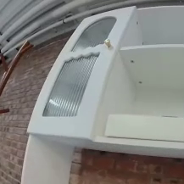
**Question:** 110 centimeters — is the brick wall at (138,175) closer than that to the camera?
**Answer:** Yes.

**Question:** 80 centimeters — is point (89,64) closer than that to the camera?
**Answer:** Yes.

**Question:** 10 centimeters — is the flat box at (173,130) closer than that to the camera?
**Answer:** No.

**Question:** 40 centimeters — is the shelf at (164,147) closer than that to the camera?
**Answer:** Yes.

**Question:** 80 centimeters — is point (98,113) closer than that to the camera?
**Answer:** Yes.

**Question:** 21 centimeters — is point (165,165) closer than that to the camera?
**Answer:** No.

